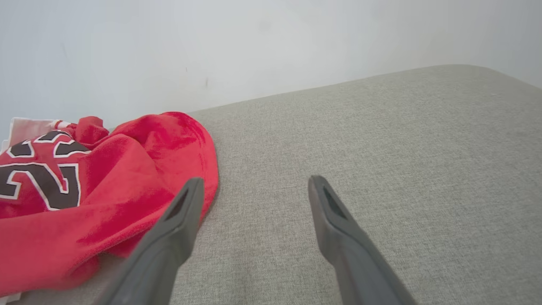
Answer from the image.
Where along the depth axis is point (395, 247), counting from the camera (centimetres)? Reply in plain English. Somewhere near 16.0 centimeters.
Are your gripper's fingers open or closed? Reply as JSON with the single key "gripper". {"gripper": "open"}
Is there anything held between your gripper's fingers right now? No, there is nothing between the fingers.
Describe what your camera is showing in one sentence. Two dark gripper fingers reach over a grey fabric-like surface, with a crumpled red cloth bearing black and white lettering on the left and a pale wall behind.
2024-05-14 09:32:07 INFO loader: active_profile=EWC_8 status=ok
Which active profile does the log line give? EWC_8
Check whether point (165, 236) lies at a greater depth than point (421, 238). no
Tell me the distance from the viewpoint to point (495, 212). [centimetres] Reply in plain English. Roughly 16.9 centimeters.
